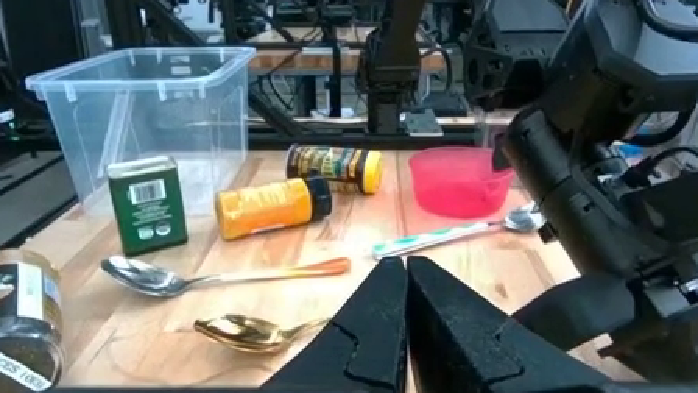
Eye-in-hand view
[request] Under 60 cm from my fingertips to the pink bowl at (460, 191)? Answer yes or no.
[reply] yes
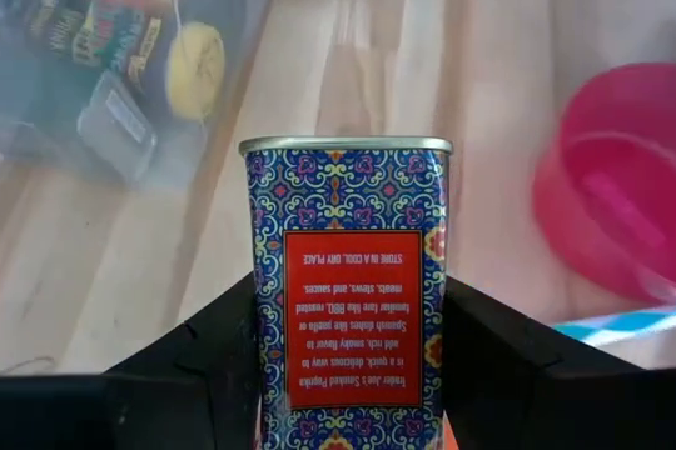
[request] Under 37 cm from my fingertips to the pink bowl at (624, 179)? Answer yes or no.
[reply] yes
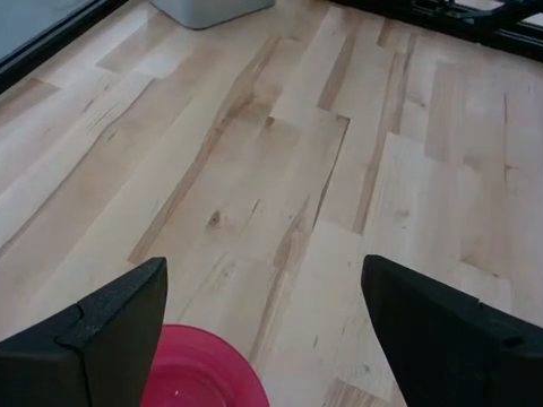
[request] Under 10 cm from my fingertips to the shiny pink plastic bowl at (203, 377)? Answer yes or no.
[reply] no
